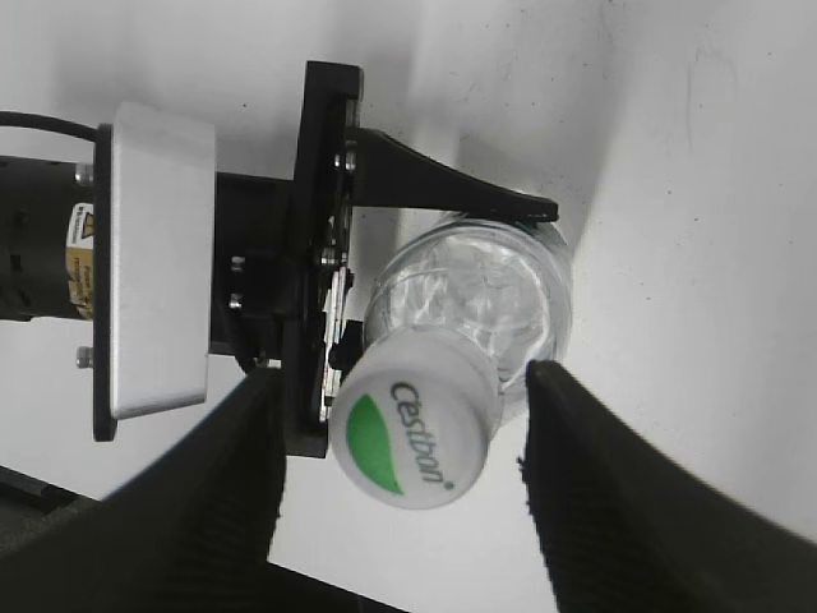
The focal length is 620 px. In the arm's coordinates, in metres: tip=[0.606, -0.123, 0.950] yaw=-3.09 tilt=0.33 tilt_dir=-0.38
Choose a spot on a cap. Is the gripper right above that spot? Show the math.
Cap: pixel (411, 436)
Where the gripper would land: (405, 414)
Error right in the picture ≈ 0.003 m
Error up in the picture ≈ -0.002 m
Picture right, in the arm's axes = (cos(yaw), sin(yaw)) = (cos(-3.09), sin(-3.09)) = (-0.999, -0.052)
Picture up, in the arm's axes = (-sin(yaw), cos(yaw)) = (0.052, -0.999)
Move = error right × picture right + error up × picture up = 0.003 × (-0.999, -0.052) + (-0.002) × (0.052, -0.999) = (-0.003, 0.002) m
New position = tip + move = (0.606, -0.123) + (-0.003, 0.002) = (0.603, -0.121) m
Distance to move = √((-0.003)² + 0.002²) = 0.004 m
Lined up (within 0.02 m)? 0.004 < 0.02, so yes
